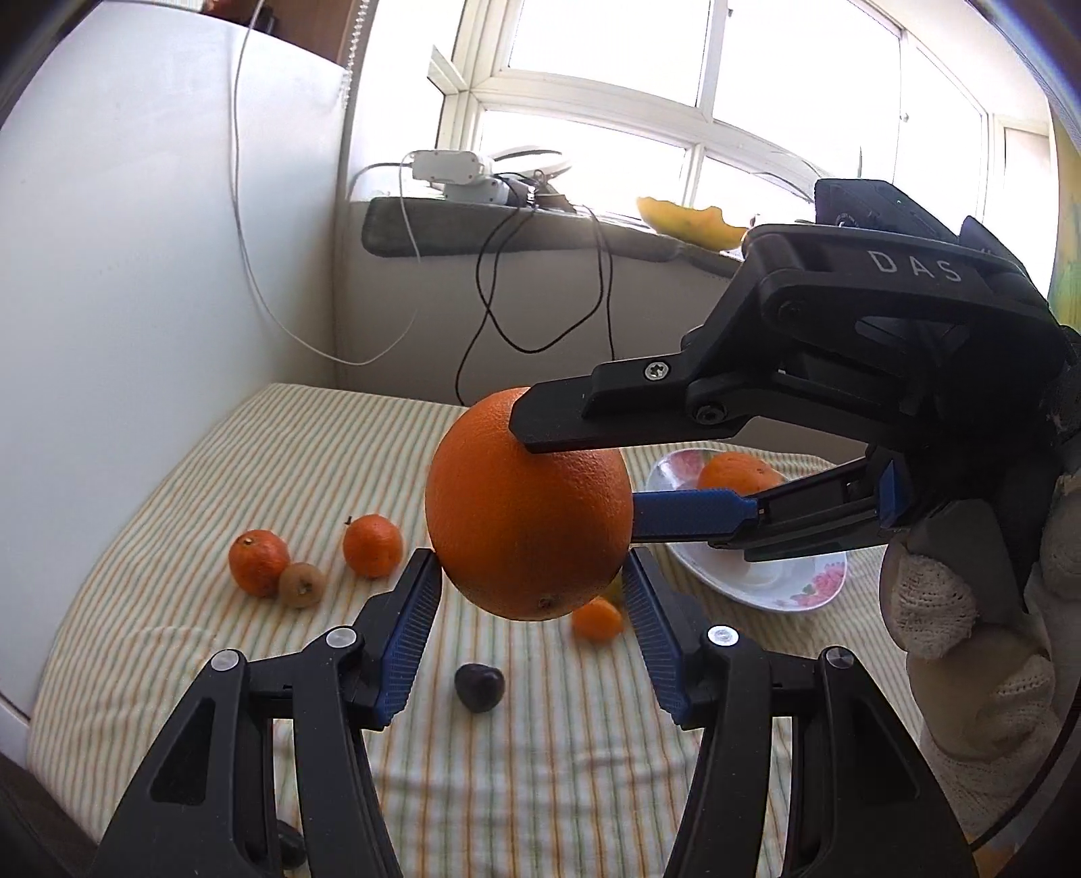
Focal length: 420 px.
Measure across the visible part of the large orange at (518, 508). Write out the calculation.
True size ≈ 6.0 cm
Edge pixels: (434, 452), (615, 574)
Size in the image = √((615 − 434)² + (574 − 452)²) = 218 px
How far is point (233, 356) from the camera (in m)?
0.327
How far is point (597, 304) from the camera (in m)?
0.525
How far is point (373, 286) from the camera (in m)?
0.515
